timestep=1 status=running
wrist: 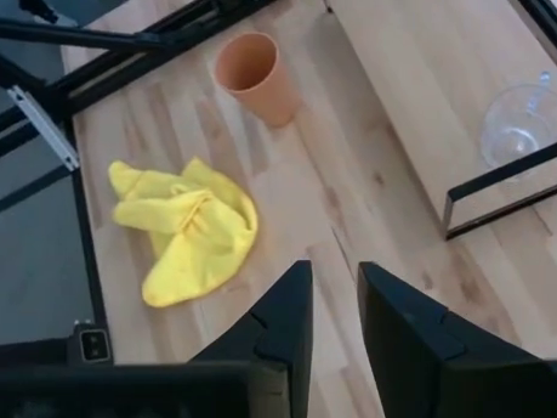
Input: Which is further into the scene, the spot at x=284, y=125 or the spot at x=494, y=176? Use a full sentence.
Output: Ranking the spot at x=284, y=125 and the spot at x=494, y=176 by depth, the farther comes out as the spot at x=284, y=125.
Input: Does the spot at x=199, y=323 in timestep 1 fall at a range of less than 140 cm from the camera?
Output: Yes.
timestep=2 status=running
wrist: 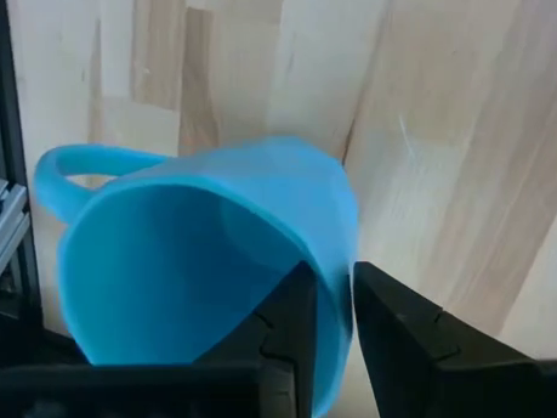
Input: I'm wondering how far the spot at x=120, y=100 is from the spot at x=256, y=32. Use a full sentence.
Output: The Euclidean distance from the spot at x=256, y=32 to the spot at x=120, y=100 measures 7.9 cm.
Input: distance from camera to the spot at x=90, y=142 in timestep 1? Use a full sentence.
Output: The camera sees the spot at x=90, y=142 in timestep 1 at a depth of 71.2 cm.
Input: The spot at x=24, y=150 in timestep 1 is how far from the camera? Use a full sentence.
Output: The distance from the camera to the spot at x=24, y=150 in timestep 1 comes out to 81.7 cm.
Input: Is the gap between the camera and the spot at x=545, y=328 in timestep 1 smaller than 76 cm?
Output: Yes.
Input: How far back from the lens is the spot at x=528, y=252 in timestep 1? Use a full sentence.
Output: Seen from the camera, the spot at x=528, y=252 in timestep 1 lies at a depth of 43.5 cm.
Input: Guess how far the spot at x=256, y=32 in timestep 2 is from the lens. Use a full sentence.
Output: The camera depth at the spot at x=256, y=32 in timestep 2 is 16.9 cm.
